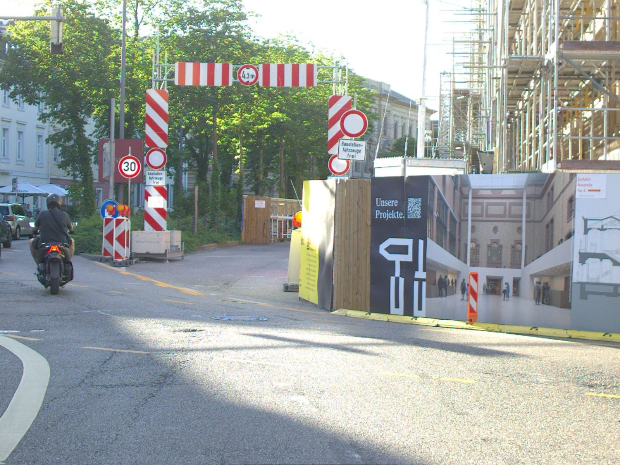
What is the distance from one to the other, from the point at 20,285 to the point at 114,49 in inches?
1133

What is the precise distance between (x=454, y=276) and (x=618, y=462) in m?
9.72

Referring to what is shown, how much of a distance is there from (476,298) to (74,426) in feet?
30.4

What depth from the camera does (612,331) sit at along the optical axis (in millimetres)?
16075

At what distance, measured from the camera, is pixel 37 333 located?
16.3 metres

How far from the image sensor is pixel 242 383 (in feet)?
38.2

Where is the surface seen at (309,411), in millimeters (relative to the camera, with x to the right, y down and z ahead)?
(-3, 1364, 10194)

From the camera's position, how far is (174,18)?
5360 cm

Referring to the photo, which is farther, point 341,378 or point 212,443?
point 341,378

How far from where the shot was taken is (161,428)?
30.5 ft

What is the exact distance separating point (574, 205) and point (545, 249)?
694 mm

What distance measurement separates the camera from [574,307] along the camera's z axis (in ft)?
54.8

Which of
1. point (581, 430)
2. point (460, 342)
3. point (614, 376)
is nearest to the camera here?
point (581, 430)

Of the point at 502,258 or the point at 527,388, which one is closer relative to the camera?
the point at 527,388

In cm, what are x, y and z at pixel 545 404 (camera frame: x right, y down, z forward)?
(192, 140, 1088)

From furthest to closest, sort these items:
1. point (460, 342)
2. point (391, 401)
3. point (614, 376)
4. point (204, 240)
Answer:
1. point (204, 240)
2. point (460, 342)
3. point (614, 376)
4. point (391, 401)

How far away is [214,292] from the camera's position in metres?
23.2

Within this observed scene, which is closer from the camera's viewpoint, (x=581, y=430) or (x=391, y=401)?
(x=581, y=430)

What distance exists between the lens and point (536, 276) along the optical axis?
1708 centimetres

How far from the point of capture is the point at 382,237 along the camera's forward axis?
1938cm

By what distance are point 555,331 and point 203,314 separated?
501cm

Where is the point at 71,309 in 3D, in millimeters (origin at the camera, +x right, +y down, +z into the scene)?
(-3457, 1117, 19245)

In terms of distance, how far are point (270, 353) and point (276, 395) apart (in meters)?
2.90
